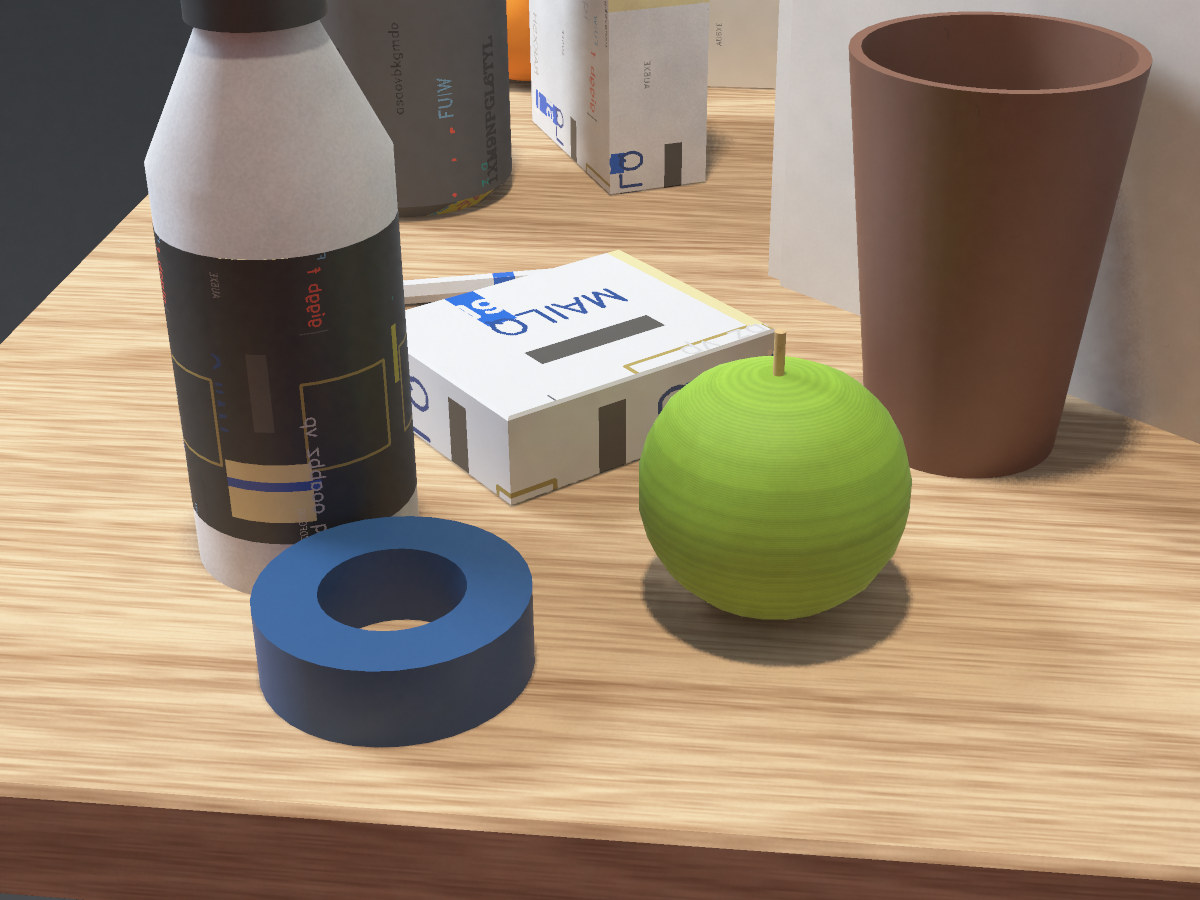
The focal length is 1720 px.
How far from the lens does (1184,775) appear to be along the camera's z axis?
13.46 inches

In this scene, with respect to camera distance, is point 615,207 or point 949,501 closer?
point 949,501

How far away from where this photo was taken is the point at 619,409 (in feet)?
1.458

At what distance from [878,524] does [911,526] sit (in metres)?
0.063

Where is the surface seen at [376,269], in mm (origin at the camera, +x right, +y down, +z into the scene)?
(-49, -39, 374)

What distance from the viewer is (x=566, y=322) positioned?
472 mm

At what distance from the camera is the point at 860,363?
0.507m

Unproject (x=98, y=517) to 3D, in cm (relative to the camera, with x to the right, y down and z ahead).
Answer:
(-12.6, 1.7, 43.3)

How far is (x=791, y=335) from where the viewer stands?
52.4 cm

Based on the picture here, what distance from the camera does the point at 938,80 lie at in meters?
0.452

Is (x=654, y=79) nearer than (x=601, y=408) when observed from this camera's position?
No

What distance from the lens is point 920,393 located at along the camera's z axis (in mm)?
437

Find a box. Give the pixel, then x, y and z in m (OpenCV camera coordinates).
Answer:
(563,368), at (-0.009, -0.021, 0.447)

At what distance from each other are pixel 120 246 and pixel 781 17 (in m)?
0.238

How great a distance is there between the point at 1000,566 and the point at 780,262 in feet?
0.582

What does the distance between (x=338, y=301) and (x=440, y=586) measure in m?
0.067

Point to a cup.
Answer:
[984,221]

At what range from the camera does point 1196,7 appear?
421 mm

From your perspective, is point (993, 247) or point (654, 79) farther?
point (654, 79)
